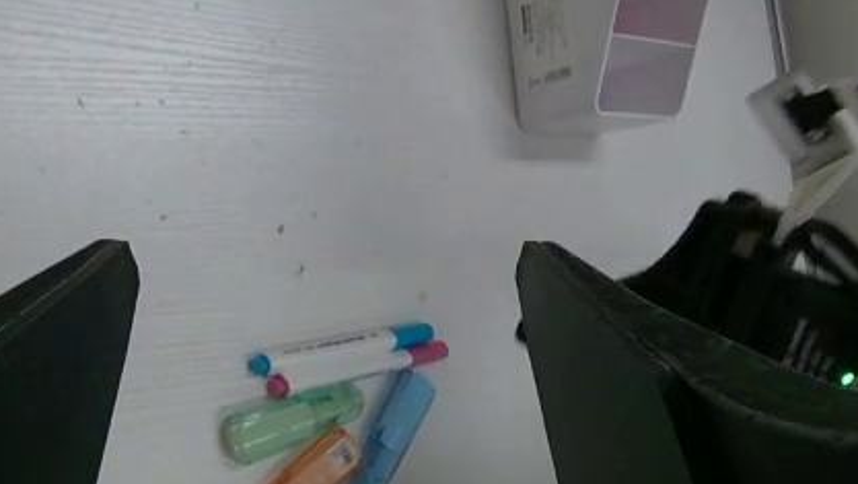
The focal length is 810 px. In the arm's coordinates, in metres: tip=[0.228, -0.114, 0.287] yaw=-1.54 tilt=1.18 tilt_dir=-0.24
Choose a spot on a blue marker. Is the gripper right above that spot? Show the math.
Blue marker: pixel (412, 394)
Where the gripper would land: (26, 311)
Error right in the image ≈ 0.220 m
Error up in the image ≈ -0.047 m
Image right, in the arm's axes = (cos(yaw), sin(yaw)) = (cos(-1.54), sin(-1.54)) = (0.031, -1.000)
Image up, in the arm's axes = (-sin(yaw), cos(yaw)) = (1.000, 0.031)
Move = error right × image right + error up × image up = 0.220 × (0.031, -1.000) + (-0.047) × (1.000, 0.031) = (-0.040, -0.221) m
Target = tip + move = (0.228, -0.114) + (-0.040, -0.221) = (0.188, -0.335) m
Length of the move = √((-0.040)² + (-0.221)²) = 0.225 m
Lined up (within 0.02 m)? 0.225 ≥ 0.02, so no
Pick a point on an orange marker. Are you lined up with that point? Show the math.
Orange marker: pixel (334, 456)
Where the gripper would land: (26, 311)
Error right in the image ≈ 0.166 m
Error up in the image ≈ -0.078 m
Image right, in the arm's axes = (cos(yaw), sin(yaw)) = (cos(-1.54), sin(-1.54)) = (0.031, -1.000)
Image up, in the arm's axes = (-sin(yaw), cos(yaw)) = (1.000, 0.031)
Move = error right × image right + error up × image up = 0.166 × (0.031, -1.000) + (-0.078) × (1.000, 0.031) = (-0.073, -0.168) m
Target = tip + move = (0.228, -0.114) + (-0.073, -0.168) = (0.155, -0.282) m
Length of the move = √((-0.073)² + (-0.168)²) = 0.183 m
Lined up (within 0.02 m)? 0.183 ≥ 0.02, so no
